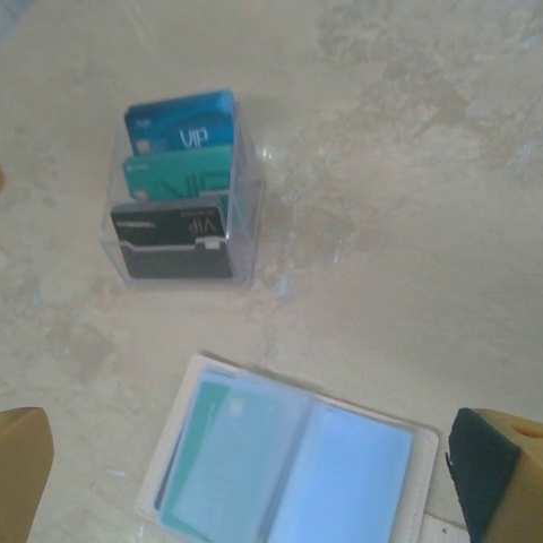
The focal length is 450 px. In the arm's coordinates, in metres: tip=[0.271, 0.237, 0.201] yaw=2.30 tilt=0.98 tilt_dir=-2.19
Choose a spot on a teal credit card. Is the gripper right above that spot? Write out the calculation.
Teal credit card: at (195, 172)
Going straight down, the gripper lands at: (358, 473)
Gap right in the picture ~ -0.085 m
Gap up in the picture ~ 0.193 m
Picture right, in the arm's axes = (cos(yaw), sin(yaw)) = (cos(2.30), sin(2.30)) = (-0.666, 0.746)
Picture up, in the arm's axes = (-sin(yaw), cos(yaw)) = (-0.746, -0.666)
Move = gap right * picture right + gap up * picture up = -0.085 * (-0.666, 0.746) + 0.193 * (-0.746, -0.666) = (-0.087, -0.192) m
Goal = tip + move = (0.271, 0.237) + (-0.087, -0.192) = (0.184, 0.045) m
Distance to move = sqrt((-0.087)**2 + (-0.192)**2) = 0.211 m
Lined up (within 0.02 m)? 0.211 >= 0.02, so no
